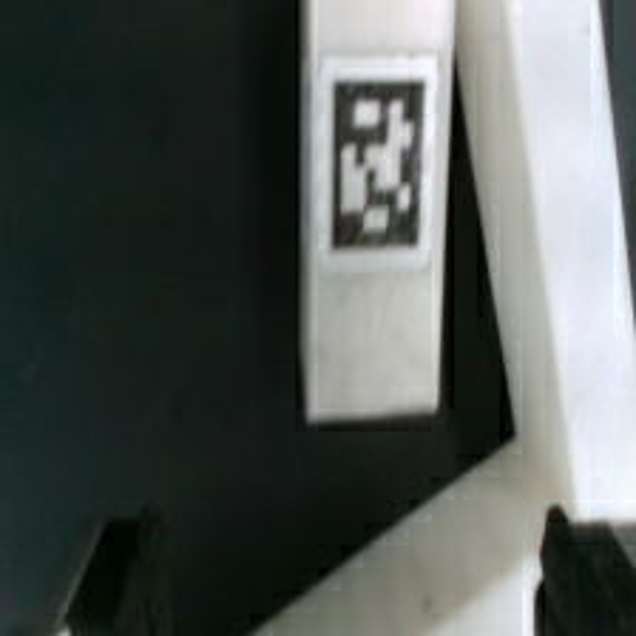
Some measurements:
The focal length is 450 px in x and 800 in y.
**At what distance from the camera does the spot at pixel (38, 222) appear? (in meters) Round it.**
approximately 0.12 m

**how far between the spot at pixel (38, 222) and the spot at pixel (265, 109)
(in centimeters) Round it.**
approximately 6 cm

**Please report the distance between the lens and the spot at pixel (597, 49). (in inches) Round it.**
approximately 4 in

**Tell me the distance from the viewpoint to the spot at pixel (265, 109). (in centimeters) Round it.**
approximately 12 cm

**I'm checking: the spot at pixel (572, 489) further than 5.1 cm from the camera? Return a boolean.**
true

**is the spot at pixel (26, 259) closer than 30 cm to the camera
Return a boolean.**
true

